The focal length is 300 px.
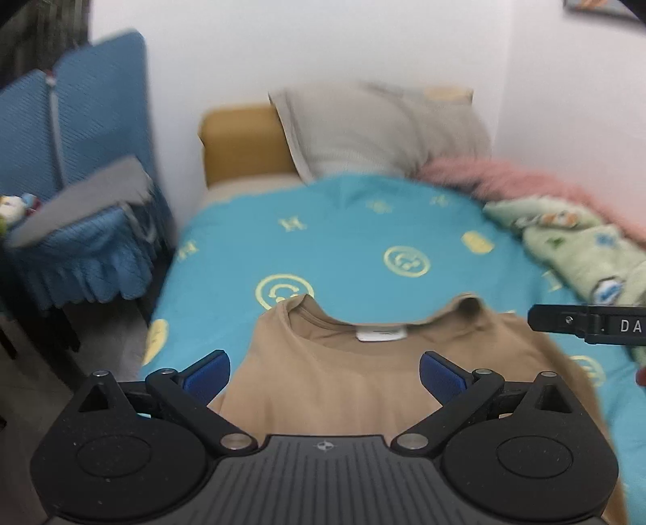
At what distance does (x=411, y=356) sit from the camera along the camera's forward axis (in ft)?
0.946

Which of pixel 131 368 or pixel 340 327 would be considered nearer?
pixel 340 327

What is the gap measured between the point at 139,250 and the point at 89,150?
0.564 metres

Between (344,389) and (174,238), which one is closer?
(344,389)

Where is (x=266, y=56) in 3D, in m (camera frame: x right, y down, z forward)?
(-0.181, -0.719, 0.744)

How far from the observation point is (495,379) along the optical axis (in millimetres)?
84

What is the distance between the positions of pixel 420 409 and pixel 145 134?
3.688ft

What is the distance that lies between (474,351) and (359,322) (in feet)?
0.435

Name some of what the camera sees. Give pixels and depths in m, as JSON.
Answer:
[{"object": "pillow", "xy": [384, 133], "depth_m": 0.740}, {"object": "teal sheet", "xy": [363, 226], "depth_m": 0.495}, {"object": "tan shirt", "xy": [363, 380], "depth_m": 0.268}]

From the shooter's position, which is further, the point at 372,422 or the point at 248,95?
the point at 248,95

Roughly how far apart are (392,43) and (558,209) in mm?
749

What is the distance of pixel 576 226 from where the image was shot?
1.330 feet

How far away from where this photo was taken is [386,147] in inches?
29.43

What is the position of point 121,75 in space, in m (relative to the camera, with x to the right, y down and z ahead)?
(-0.696, -0.712, 0.661)

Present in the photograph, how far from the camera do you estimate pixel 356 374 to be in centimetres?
27.3

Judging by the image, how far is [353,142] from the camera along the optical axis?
0.733 meters

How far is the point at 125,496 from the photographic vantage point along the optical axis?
0.035 metres

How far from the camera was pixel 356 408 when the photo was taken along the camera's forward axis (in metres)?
0.246
